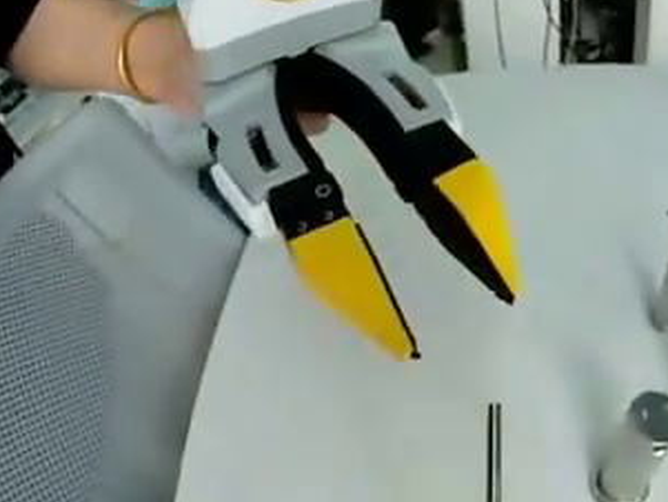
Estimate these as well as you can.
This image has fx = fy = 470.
- closest to cam between the point at (555, 134) and the point at (444, 101)?
- The point at (444, 101).
- closest to cam between the point at (356, 81) and the point at (114, 172)?
- The point at (356, 81).
- closest to cam between the point at (513, 89) and the point at (385, 443)?
- The point at (385, 443).
- So is the point at (327, 114) further from the camera than 42 cm, would you say? True or false?
- False.
